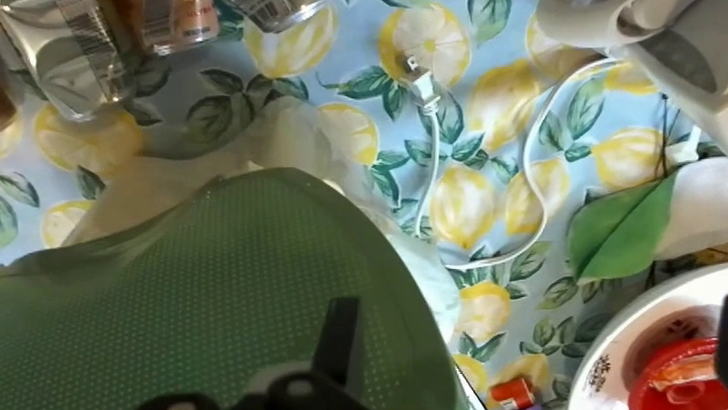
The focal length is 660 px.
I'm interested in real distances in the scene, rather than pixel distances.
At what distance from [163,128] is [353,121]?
0.158 m

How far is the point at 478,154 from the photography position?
0.613 meters

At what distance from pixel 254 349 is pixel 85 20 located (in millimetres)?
345

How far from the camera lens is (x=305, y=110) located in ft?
1.805

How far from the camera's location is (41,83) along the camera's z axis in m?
0.503

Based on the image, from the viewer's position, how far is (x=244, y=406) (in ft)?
0.388

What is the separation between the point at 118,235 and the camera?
353 mm

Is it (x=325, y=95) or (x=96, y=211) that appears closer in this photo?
(x=96, y=211)

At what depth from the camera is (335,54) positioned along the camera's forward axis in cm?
56.1

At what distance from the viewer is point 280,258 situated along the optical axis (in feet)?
0.908

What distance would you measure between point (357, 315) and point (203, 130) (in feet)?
1.525

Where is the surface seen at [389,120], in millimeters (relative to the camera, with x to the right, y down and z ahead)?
(23, -74, 590)

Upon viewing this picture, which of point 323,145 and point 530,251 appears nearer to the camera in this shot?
point 323,145

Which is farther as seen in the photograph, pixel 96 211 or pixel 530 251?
pixel 530 251

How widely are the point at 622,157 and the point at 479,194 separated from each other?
0.477ft

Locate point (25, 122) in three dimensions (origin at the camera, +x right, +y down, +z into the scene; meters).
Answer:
(-0.271, -0.065, 0.565)

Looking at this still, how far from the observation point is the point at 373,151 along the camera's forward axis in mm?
602

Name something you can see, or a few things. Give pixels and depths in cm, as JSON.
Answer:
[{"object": "lid", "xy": [197, 305], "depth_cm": 27.3}, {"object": "red packet", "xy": [513, 393], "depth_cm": 74.7}]
